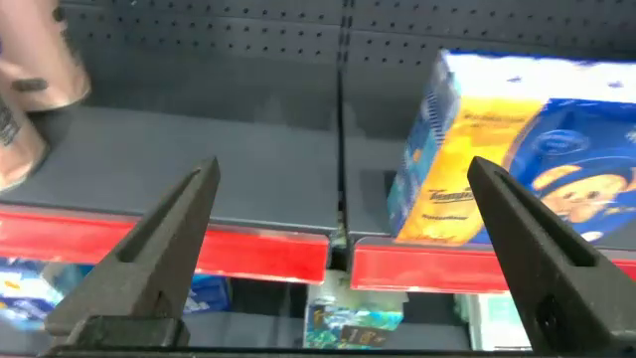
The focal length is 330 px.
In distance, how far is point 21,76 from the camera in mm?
308

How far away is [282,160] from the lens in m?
0.333

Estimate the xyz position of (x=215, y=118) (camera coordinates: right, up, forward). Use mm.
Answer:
(-116, 68, 368)

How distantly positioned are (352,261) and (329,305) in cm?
19.3

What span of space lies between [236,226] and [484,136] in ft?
0.642

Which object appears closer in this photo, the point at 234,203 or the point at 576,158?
the point at 576,158

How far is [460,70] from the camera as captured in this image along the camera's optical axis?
0.173 metres

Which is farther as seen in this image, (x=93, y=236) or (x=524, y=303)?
(x=93, y=236)

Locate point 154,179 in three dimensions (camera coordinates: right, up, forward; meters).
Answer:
(-0.152, -0.001, 0.302)

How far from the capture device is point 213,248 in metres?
0.266

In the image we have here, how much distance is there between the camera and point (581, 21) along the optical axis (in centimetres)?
43.9

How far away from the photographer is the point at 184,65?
17.28 inches

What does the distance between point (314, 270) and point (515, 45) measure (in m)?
0.435

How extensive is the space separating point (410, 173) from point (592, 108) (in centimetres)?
10.7

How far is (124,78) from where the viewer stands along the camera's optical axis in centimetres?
40.1

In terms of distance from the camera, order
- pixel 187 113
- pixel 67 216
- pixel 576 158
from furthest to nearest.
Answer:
pixel 187 113 > pixel 67 216 > pixel 576 158

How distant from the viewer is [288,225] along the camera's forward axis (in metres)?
0.278

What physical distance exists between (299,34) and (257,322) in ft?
1.620

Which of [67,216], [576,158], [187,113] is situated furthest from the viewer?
[187,113]

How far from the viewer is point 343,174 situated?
1.093 ft

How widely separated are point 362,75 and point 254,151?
0.209m

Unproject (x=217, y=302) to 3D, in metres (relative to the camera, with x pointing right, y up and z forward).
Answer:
(-0.182, -0.226, 0.588)
